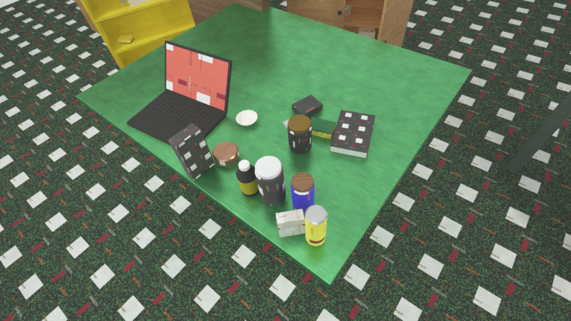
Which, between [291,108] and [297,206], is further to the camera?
[291,108]

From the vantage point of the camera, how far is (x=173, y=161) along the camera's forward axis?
1007mm

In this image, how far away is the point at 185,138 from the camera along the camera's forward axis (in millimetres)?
840

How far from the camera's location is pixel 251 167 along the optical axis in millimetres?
838

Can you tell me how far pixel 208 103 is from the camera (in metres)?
1.140

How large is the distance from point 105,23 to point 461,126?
8.741 feet

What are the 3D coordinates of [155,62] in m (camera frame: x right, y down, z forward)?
(-0.596, -0.453, 1.383)

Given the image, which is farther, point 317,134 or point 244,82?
point 244,82

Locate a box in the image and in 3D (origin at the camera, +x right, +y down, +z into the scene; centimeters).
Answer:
[192,151], at (-27.3, -2.7, 87.8)

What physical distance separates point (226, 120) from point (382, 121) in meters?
0.561

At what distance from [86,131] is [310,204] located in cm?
197.9

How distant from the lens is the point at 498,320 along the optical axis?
49.10 inches

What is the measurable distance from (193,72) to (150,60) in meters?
0.410

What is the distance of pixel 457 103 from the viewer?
204.5cm

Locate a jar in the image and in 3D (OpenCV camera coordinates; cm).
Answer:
[270,180], at (-3.8, 5.2, 77.2)

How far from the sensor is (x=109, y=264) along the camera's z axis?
1505 mm

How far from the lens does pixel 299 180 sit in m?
0.778

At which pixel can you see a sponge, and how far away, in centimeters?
(322, 127), 101.6 centimeters

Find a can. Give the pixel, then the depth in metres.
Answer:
(315, 225), 0.693 metres

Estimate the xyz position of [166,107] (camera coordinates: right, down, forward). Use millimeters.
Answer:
(-461, -203, 1159)

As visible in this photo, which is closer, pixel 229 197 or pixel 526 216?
pixel 229 197
